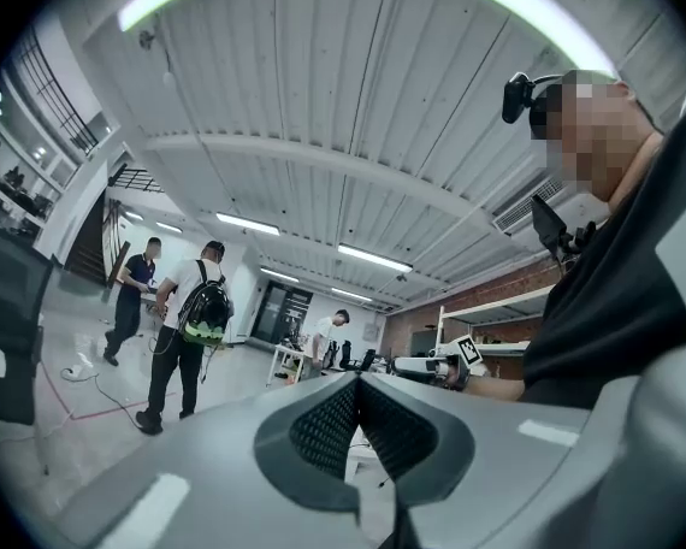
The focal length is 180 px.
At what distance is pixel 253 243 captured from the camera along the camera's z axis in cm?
456.0

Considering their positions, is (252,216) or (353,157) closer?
(353,157)

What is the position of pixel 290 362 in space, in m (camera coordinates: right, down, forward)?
(-1.271, 2.097, 4.011)

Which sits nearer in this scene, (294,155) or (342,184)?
(294,155)

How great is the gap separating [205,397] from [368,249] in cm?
359.6

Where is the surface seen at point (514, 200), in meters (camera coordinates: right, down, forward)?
(1.840, -0.834, 1.422)

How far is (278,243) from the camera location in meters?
4.22

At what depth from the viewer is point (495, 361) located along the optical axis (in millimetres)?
1749

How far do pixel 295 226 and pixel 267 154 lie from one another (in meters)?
1.73

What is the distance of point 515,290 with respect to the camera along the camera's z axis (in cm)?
184.8

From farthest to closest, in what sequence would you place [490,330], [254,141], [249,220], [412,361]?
[249,220] → [490,330] → [254,141] → [412,361]

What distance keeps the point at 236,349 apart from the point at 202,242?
3270mm

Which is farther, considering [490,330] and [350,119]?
[490,330]

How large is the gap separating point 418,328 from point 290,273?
380.8cm

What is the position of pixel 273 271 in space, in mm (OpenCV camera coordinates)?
(-2008, -94, 5148)

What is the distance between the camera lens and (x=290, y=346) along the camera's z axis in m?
3.54

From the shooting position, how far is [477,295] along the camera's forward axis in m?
2.61

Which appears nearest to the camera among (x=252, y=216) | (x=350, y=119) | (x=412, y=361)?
(x=412, y=361)

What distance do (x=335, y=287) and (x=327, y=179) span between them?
341.1 cm

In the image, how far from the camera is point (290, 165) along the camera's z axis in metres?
2.05

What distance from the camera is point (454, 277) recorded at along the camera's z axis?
11.176ft

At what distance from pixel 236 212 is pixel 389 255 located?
3209mm

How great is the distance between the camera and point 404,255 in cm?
327.8
